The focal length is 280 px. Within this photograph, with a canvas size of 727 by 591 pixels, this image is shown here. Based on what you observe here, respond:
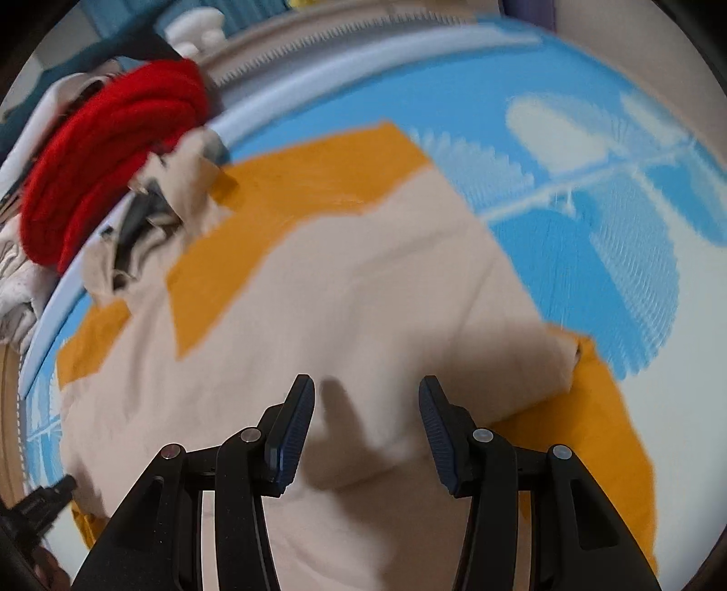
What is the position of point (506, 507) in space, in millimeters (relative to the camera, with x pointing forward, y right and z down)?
(45, 32, 45)

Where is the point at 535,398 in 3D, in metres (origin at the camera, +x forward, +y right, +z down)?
(0.120, 0.088, 0.046)

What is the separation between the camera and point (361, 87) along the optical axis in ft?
1.06

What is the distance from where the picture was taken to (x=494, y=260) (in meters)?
0.14

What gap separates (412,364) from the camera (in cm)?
13.8

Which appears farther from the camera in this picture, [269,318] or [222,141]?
[222,141]

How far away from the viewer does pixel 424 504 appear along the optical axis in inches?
4.70

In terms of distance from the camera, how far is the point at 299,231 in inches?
6.73

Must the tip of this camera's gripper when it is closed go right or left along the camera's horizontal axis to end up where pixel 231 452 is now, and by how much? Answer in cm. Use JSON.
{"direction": "left", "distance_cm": 3.8}

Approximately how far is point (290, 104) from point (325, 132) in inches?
5.12

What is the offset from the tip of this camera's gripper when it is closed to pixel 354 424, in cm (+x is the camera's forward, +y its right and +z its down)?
(0.7, -0.6, 2.4)

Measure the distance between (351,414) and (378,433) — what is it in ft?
0.06

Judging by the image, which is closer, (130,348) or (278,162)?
(130,348)

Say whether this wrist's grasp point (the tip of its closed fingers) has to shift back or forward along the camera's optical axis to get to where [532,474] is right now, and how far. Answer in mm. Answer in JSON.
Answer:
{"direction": "back", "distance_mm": 71}

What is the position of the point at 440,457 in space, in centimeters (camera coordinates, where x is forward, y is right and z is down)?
(7.8, 2.4, 4.7)

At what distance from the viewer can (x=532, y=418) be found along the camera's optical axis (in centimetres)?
12.0

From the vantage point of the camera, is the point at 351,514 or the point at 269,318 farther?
the point at 269,318

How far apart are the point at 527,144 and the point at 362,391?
0.888 ft

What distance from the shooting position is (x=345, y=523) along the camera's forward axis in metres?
0.12

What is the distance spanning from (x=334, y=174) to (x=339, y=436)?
0.692ft

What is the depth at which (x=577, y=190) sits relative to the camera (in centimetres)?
17.6

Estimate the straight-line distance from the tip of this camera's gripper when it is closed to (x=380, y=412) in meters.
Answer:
0.02

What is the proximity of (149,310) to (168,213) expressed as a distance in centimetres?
11.7

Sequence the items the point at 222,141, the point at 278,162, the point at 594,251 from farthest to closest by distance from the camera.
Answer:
the point at 222,141
the point at 278,162
the point at 594,251

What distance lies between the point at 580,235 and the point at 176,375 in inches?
12.69

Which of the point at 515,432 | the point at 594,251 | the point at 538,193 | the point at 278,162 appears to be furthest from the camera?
the point at 278,162

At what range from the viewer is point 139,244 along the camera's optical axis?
0.858 ft
